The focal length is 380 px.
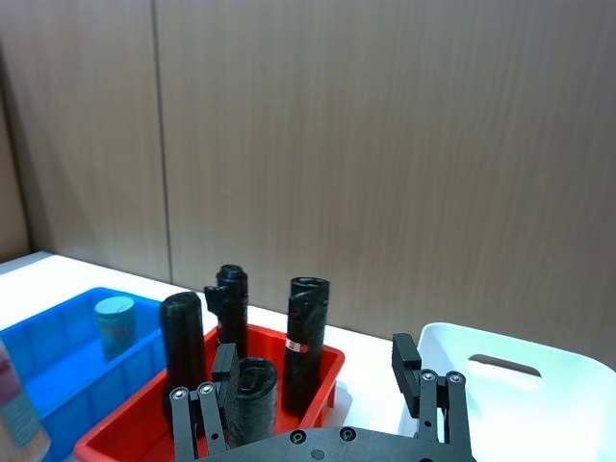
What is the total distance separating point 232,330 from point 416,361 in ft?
1.154

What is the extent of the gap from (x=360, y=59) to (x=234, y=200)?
0.302 metres

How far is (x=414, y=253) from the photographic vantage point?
0.565m

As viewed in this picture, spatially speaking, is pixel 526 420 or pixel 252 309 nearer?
pixel 526 420

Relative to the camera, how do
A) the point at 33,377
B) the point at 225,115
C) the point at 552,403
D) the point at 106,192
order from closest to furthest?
the point at 552,403
the point at 33,377
the point at 225,115
the point at 106,192

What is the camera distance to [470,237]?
20.83 inches

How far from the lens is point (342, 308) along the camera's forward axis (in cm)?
63.5

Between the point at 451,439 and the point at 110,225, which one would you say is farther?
the point at 110,225

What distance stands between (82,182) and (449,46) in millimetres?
713

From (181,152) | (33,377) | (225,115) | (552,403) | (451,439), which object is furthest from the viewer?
(181,152)

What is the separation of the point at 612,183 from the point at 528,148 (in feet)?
0.333

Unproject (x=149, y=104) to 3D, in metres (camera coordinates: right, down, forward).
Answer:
(-0.273, -0.222, 0.658)

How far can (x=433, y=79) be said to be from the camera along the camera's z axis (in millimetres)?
491

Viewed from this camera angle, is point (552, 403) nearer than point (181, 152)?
Yes

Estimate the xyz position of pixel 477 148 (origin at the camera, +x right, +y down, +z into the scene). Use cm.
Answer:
(22.5, -10.9, 49.5)

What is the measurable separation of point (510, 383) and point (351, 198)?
31.5 cm

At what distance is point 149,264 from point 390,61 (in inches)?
22.90

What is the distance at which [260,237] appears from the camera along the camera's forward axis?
0.654 meters

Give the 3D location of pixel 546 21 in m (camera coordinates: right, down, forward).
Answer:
(0.276, -0.241, 0.432)

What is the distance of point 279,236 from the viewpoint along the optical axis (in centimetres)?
64.0

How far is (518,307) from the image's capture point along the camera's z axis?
1.741 feet

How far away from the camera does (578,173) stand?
46.0 centimetres

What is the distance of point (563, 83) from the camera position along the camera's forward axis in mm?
441
